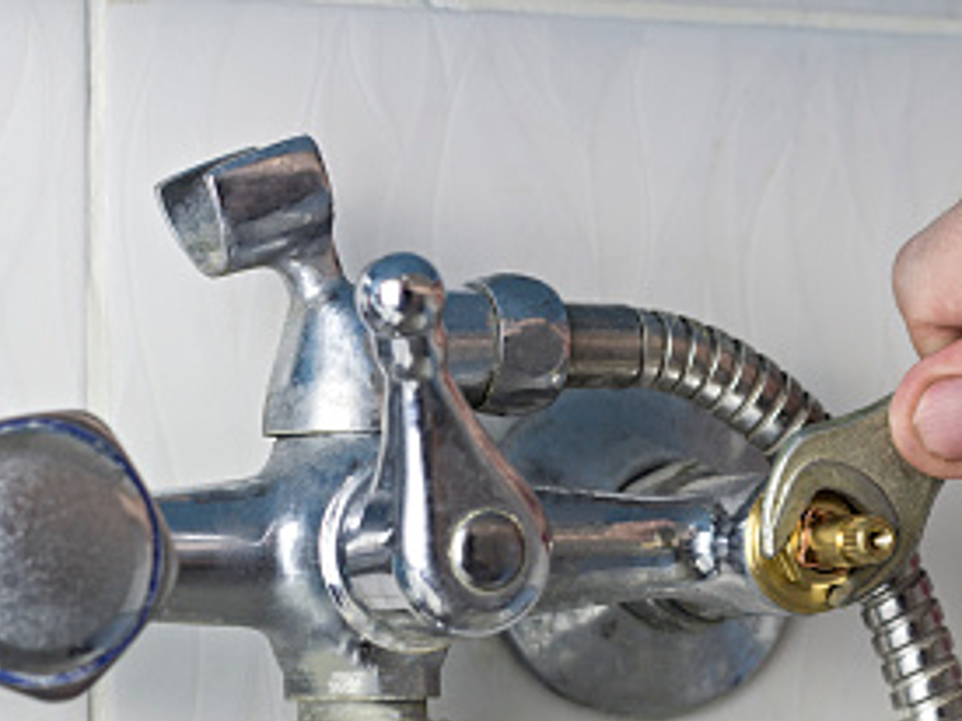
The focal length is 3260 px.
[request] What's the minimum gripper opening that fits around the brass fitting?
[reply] Approximately 1.8 cm.
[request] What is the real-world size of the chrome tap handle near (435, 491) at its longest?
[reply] Approximately 6.7 cm.
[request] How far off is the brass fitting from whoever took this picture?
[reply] Approximately 64.3 cm.
